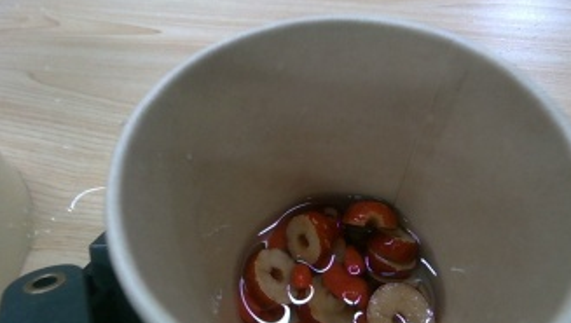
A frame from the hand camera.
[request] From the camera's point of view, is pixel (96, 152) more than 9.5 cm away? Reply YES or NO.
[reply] YES
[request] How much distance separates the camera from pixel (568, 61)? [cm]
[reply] 19 cm
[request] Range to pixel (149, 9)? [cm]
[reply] 26 cm
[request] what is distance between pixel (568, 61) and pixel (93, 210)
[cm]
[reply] 24 cm
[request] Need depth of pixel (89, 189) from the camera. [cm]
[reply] 17 cm
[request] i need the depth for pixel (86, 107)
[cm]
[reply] 20 cm
